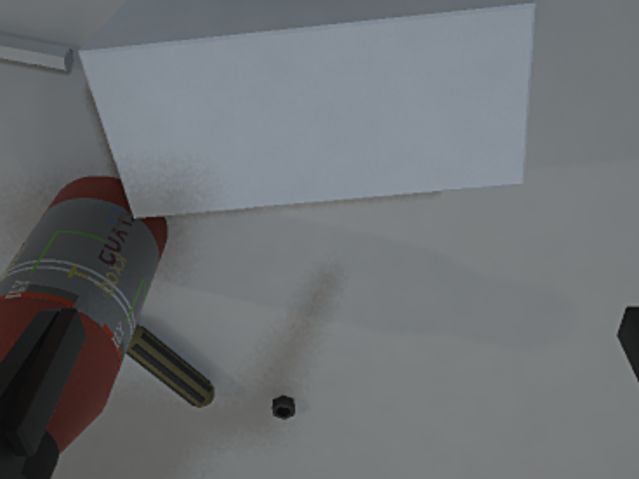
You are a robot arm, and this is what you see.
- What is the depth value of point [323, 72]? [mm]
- 157 mm.
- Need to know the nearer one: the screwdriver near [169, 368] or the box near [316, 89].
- The box.
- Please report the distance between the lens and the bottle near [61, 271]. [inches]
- 7.4 in.
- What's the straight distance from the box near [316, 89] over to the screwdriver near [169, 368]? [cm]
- 15.7 cm.
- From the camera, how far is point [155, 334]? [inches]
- 10.9 in.
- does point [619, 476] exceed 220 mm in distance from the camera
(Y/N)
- Y.
